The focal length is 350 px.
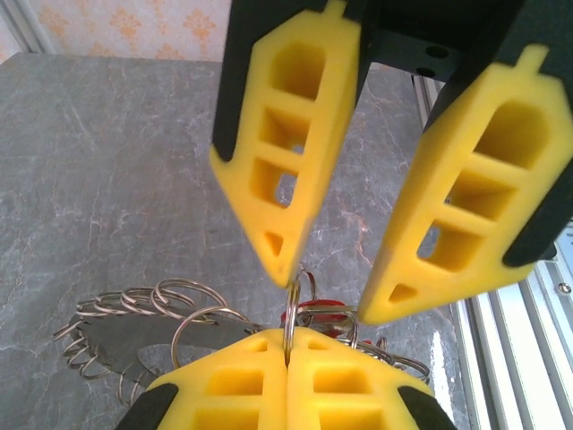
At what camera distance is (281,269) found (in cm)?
8.6

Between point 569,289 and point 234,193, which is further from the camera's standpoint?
point 569,289

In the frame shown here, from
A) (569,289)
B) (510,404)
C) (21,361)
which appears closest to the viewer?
(510,404)

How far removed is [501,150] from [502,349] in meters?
0.279

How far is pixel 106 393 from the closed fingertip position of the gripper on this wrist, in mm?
240

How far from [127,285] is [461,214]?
318mm

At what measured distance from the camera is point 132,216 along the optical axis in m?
0.379

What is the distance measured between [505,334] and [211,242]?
27.3 cm

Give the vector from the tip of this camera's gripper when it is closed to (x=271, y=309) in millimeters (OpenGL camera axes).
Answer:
(-10, -47, -213)

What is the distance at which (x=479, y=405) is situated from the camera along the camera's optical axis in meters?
0.256

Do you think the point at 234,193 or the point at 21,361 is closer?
the point at 234,193

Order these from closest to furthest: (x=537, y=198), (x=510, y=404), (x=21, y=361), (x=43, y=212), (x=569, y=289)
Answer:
(x=537, y=198) → (x=510, y=404) → (x=21, y=361) → (x=569, y=289) → (x=43, y=212)

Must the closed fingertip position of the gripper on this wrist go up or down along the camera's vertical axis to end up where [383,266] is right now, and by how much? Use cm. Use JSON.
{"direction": "up", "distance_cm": 2.3}

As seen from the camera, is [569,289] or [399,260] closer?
[399,260]

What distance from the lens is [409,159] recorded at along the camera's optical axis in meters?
0.429

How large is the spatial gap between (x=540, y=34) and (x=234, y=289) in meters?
0.293

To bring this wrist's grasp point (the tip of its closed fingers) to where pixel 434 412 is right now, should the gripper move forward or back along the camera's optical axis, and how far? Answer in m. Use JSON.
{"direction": "back", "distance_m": 0.037}

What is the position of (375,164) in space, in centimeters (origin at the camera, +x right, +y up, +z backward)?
(11.3, 6.2, -42.4)

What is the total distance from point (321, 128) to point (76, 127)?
51.8cm

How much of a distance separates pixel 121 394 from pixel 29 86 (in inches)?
21.12

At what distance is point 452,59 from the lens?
99 mm

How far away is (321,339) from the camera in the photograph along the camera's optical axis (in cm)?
8.3

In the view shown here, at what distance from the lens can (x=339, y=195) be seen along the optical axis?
0.392 m

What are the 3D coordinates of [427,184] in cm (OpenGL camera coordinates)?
(2.9, 0.6, -6.9)

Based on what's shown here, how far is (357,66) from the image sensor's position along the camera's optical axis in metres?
0.073

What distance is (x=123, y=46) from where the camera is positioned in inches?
26.33

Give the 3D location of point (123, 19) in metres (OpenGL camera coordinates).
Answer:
(-0.287, 0.355, -0.630)
